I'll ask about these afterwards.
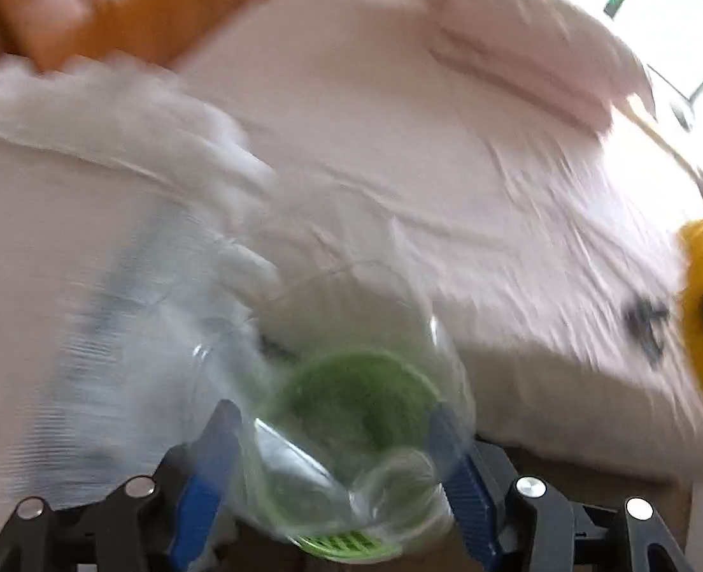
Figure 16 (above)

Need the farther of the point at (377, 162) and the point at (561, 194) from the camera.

My answer is the point at (561, 194).

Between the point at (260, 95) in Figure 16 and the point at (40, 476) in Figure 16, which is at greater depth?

The point at (260, 95) in Figure 16, I'd say.

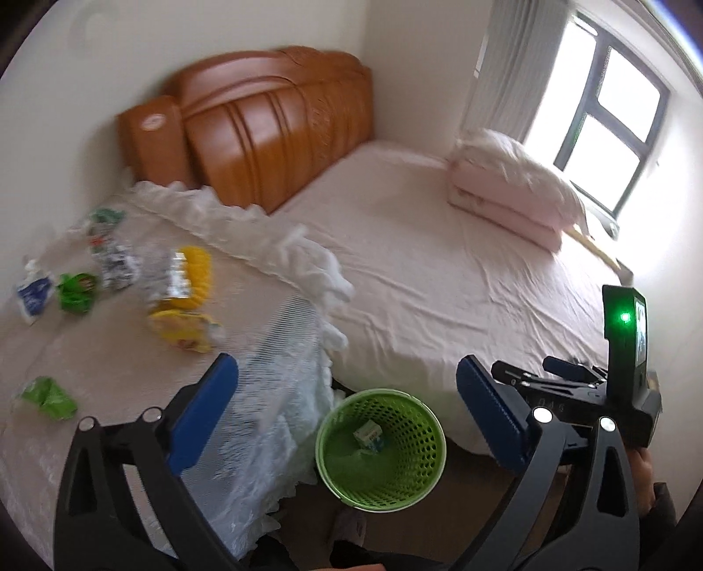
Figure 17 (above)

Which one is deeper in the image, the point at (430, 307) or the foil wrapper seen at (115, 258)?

It's the point at (430, 307).

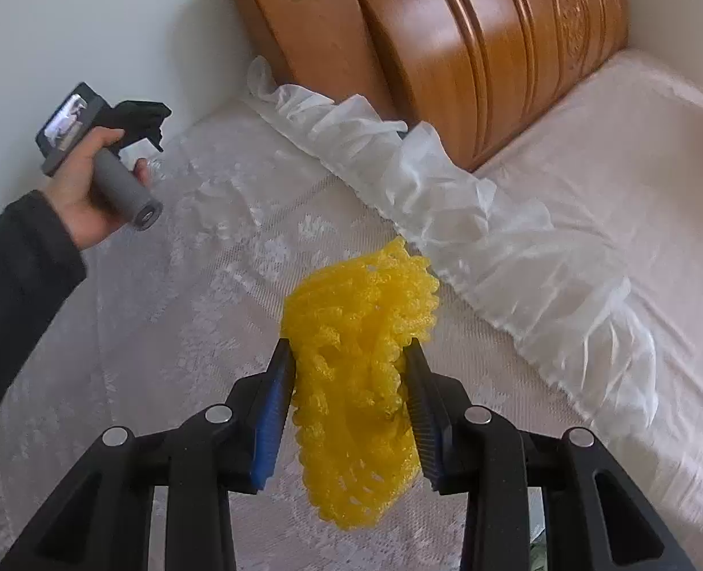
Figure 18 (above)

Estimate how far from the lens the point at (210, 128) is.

The point at (210, 128) sits about 429 mm away.

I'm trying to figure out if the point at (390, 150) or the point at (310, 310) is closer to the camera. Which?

The nearer one is the point at (310, 310).

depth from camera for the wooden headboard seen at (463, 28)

About 439 mm from the camera.

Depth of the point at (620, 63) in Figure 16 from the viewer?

793 mm or so.

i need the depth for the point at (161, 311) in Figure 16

The point at (161, 311) in Figure 16 sits about 217 mm away.

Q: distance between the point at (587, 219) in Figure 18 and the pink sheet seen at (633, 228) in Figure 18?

Straight line: 116 mm.

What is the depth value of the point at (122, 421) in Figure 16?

Looks like 183 mm.

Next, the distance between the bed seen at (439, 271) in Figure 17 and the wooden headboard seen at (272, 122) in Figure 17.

roughly 729 mm

